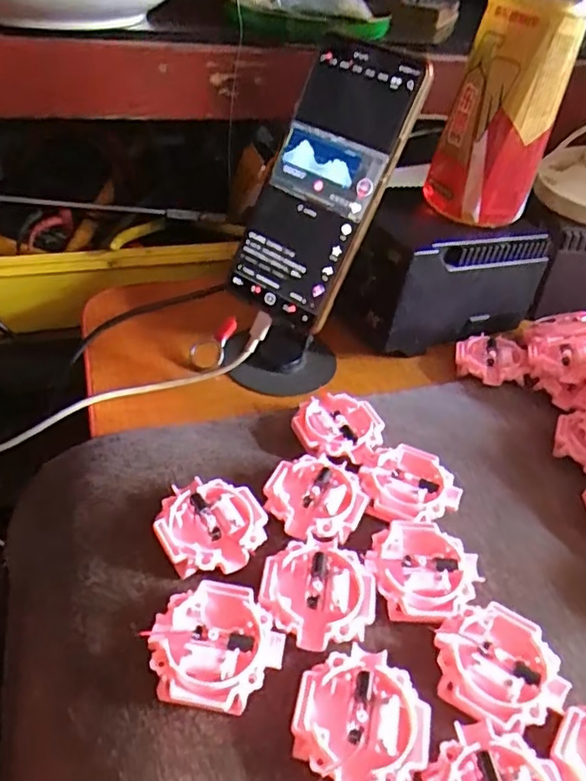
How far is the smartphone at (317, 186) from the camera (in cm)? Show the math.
Edge pixels: (386, 46), (271, 316)
True span across the line of sight ≈ 17.9 cm
Span in the image = sqrt((386 - 271)^2 + (316 - 46)^2) = 293 px
Focal length ≈ 600 px
Distance from the camera = focal length * true span / span in the image = 600 * 17.9 / 293 = 36.7 cm
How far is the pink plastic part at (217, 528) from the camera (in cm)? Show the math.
Edge pixels: (152, 528), (265, 528)
True span across the line of sight ≈ 5.7 cm
Span in the image = 265 - 152 = 113 px
Distance from the camera = focal length * true span / span in the image = 600 * 5.7 / 113 = 30.3 cm
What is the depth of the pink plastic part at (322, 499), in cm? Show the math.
Edge pixels: (264, 502), (369, 501)
True span across the line of sight ≈ 5.7 cm
Span in the image = sqrt((369 - 264)^2 + (502 - 501)^2) = 105 px
Distance from the camera = focal length * true span / span in the image = 600 * 5.7 / 105 = 32.6 cm
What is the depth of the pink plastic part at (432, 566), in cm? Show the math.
Edge pixels: (365, 563), (477, 563)
True span across the line of sight ≈ 5.6 cm
Span in the image = 477 - 365 = 112 px
Distance from the camera = focal length * true span / span in the image = 600 * 5.6 / 112 = 30.0 cm
